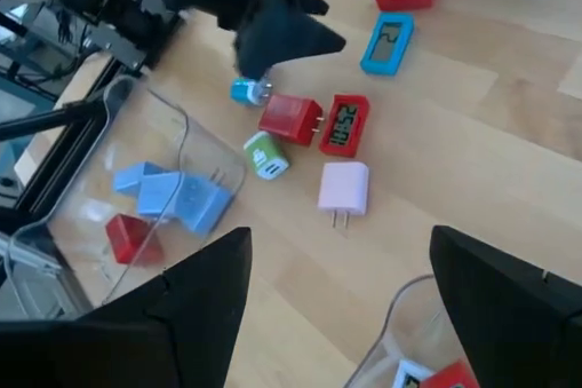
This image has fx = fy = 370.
> Is the blue block at (127,177) neither right of the centre nor in the exact middle of the photo?
a. yes
b. no
a
> If the arm was aimed at the red block at (287,120) but stopped at the blue block at (127,177), on which side of its target did it miss, left or right?
a. right
b. left
b
